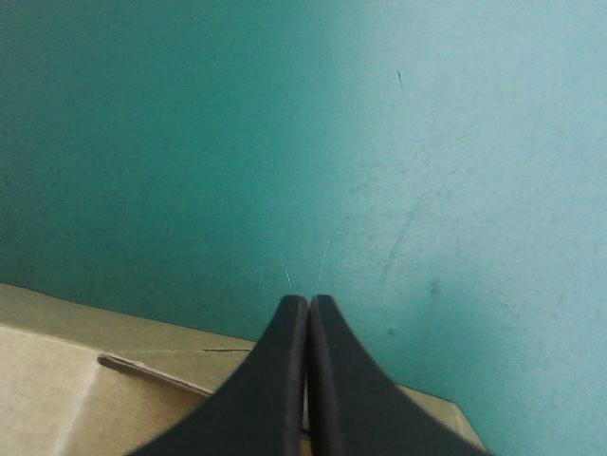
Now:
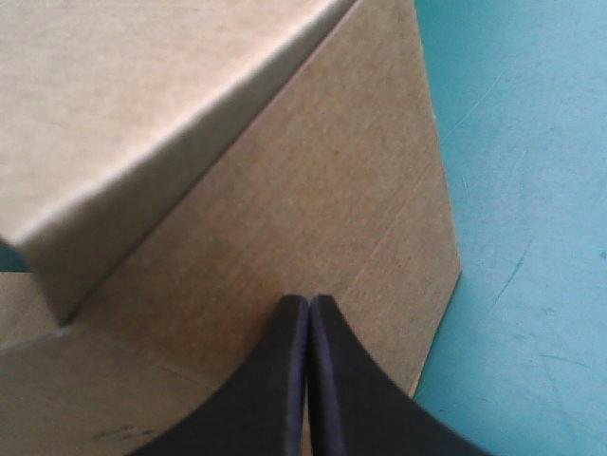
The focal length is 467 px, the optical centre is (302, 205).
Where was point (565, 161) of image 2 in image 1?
[355, 257]
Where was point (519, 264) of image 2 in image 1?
hidden
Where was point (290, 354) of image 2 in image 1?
on the gripper
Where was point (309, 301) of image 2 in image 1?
on the gripper
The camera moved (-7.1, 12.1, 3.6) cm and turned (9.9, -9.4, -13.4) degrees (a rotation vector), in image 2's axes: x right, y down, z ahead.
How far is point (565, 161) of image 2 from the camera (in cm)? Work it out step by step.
Same point in image 1: (355, 257)
Lens distortion: small
Without the rotation = (355, 257) rotated by (-9.9, 9.4, 13.4) degrees = (413, 365)
Parallax in y = 365 − 161 = 204 px
Pixels from centre = 365 − 205 = 160 px
Depth = (focal length × move down − pixels from centre × move ahead) / parallax = (467 × 12.1 − 160 × 3.6) / 204 = (5650.7 − 576) / 204 = 5074.7 / 204 = 24.9 cm
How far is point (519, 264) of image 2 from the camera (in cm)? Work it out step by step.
Same point in image 1: hidden, so can't triangulate
Estimated depth ≈ 23.9 cm
